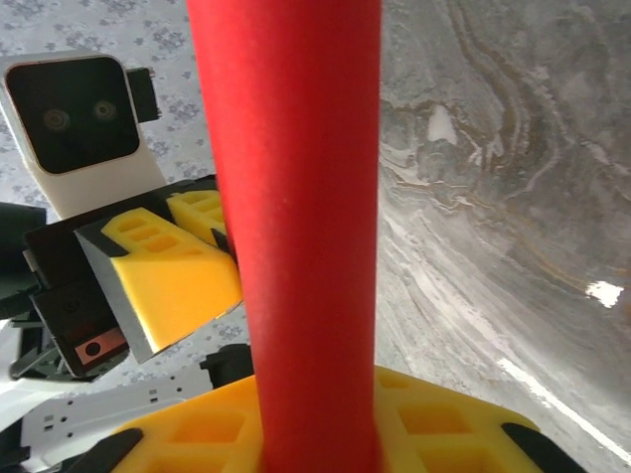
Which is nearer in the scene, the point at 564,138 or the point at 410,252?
the point at 564,138

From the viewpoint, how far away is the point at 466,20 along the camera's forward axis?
0.15 meters

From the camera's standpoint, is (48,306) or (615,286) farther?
(48,306)

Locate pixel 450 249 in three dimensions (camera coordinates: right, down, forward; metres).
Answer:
(0.069, 0.007, 0.199)

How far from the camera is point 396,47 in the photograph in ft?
0.67

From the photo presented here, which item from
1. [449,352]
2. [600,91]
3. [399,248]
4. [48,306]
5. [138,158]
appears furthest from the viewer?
[399,248]

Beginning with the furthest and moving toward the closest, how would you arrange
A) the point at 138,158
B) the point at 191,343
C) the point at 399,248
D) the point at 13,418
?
the point at 191,343 > the point at 13,418 > the point at 399,248 > the point at 138,158

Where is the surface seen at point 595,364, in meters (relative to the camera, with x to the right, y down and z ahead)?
(0.098, 0.045, 0.134)

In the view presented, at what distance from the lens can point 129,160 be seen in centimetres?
17.6

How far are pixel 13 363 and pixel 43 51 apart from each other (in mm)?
534

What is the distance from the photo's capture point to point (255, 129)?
0.126 feet

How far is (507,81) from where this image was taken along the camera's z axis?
0.469 ft

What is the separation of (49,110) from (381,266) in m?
0.21

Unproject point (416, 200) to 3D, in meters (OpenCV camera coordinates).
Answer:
(0.057, -0.020, 0.218)

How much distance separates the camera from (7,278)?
20.0 cm

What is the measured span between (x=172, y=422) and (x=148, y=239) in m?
0.08

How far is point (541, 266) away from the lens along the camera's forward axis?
0.15 metres

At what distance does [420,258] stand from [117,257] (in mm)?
164

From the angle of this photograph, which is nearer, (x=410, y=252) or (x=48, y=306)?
(x=48, y=306)

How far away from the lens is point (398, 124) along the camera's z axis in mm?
219

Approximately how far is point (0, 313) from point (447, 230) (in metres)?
0.24

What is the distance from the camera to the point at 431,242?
0.21m

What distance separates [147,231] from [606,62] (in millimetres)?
155
